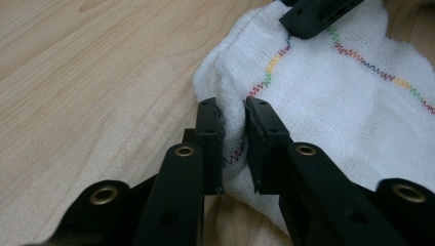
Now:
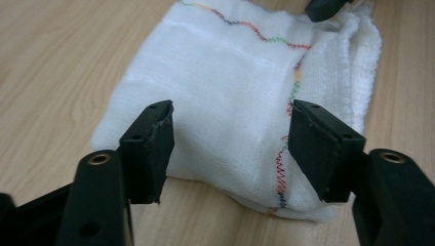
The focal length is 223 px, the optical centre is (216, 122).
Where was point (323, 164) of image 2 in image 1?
on the gripper
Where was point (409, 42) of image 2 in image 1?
out of view
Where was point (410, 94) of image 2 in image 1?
out of view
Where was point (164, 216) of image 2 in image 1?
out of view
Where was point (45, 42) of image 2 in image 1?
[165, 75]
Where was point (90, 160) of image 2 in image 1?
on the gripper
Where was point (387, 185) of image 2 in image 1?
on the gripper
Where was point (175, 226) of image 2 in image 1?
out of view
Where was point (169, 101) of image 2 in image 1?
on the gripper
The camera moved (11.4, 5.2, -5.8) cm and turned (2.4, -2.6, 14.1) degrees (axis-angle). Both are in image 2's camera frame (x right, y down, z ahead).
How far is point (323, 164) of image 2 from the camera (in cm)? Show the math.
Match in image 1: it moves with the camera, so can't triangulate
Estimated depth: about 7.6 cm
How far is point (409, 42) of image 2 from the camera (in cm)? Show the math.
Match in image 1: out of view, so can't triangulate
Estimated depth: about 17.0 cm
